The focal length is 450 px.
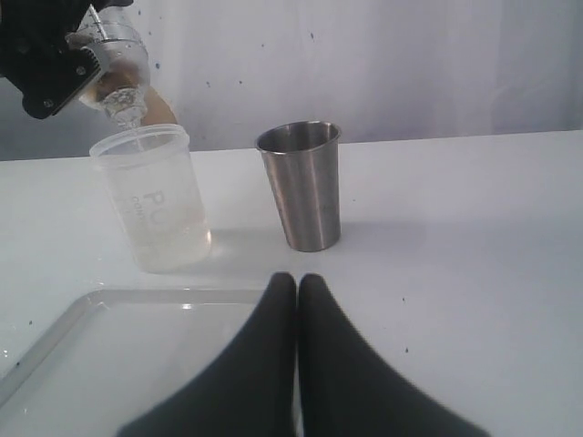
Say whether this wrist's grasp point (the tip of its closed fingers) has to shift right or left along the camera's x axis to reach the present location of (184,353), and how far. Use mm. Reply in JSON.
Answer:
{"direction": "left", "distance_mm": 92}

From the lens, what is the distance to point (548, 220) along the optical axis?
47.6 cm

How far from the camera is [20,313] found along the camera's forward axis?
0.480 m

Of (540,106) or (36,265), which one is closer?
(36,265)

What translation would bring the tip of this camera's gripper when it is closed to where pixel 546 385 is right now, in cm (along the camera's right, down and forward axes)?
(17.0, 9.1, 18.4)

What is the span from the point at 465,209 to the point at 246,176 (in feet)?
1.131

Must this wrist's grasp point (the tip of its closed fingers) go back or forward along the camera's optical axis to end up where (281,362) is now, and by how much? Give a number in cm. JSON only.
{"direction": "back", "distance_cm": 4.3}

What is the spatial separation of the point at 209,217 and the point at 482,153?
0.401 m

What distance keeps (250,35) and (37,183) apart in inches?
19.37

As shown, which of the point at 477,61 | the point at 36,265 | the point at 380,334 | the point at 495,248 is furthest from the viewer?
the point at 477,61

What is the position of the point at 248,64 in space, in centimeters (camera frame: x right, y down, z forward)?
(-8.1, -26.1, 86.6)

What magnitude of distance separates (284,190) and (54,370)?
0.261 m

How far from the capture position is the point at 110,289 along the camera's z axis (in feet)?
1.557

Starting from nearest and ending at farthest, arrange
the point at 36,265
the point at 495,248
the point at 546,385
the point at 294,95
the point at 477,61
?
the point at 546,385 → the point at 495,248 → the point at 36,265 → the point at 477,61 → the point at 294,95

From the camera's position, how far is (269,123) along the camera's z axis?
0.912m

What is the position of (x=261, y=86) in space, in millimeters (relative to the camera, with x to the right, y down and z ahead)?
(-55, -222, 879)

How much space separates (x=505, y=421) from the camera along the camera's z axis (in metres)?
0.286

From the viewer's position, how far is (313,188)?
447mm

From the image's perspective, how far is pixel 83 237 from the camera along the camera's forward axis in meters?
0.621

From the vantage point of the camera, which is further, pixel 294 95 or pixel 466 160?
pixel 294 95

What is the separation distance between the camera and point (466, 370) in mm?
326

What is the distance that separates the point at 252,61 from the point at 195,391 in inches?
33.37

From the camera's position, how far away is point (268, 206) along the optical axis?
615mm

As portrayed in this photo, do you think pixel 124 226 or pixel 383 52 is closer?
pixel 124 226

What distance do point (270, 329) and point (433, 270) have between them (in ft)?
1.229

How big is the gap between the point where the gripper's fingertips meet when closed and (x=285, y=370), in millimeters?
44

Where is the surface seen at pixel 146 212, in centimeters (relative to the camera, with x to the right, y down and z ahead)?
(-15.0, 1.4, 46.8)
